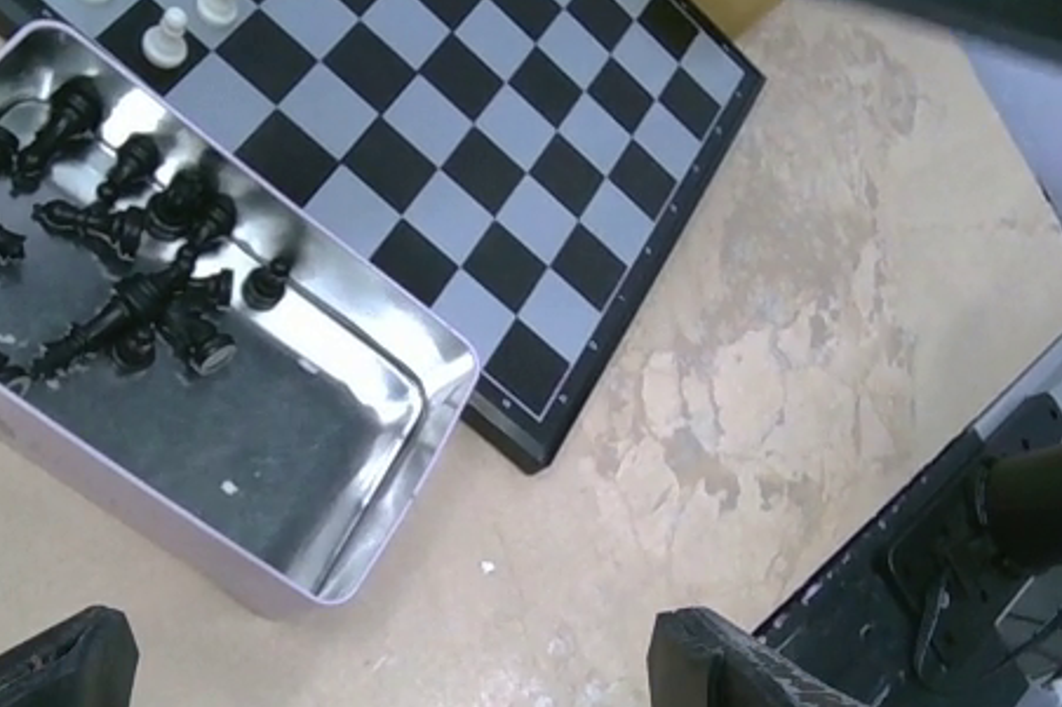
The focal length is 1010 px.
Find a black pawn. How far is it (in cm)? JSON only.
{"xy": [71, 120], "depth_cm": 35.3}
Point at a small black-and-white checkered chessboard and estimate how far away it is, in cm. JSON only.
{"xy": [466, 83], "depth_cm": 44.4}
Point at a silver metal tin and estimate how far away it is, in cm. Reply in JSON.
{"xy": [257, 461], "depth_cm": 37.2}
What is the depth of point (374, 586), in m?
0.384
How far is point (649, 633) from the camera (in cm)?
43.9
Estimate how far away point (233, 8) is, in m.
0.390
